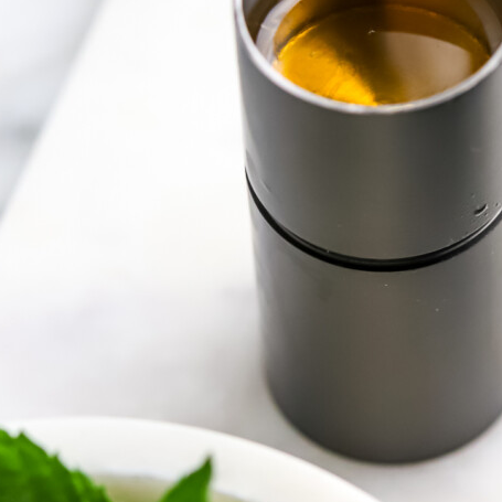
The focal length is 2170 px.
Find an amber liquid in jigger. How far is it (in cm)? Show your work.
Pixel: (382, 30)
Edge pixels: (257, 39), (499, 23)
Apparent size = √((499 − 257)² + (39 − 23)²) = 243 px
True size ≈ 3.6 cm
Depth = focal length × true size ÷ apparent size = 2170 × 3.6 ÷ 243 = 32.1 cm
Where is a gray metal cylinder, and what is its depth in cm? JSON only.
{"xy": [388, 192], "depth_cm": 29.9}
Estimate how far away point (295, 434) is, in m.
0.360
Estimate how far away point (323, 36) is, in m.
0.319
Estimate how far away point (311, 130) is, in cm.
29.3
